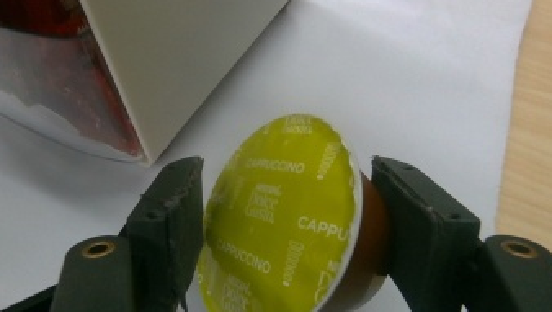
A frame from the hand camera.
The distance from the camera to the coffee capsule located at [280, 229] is 8.3 centimeters.
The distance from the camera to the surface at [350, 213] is 7.4 centimeters.
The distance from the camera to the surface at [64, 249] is 13.6 centimeters.
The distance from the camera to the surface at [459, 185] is 16.8 centimeters.
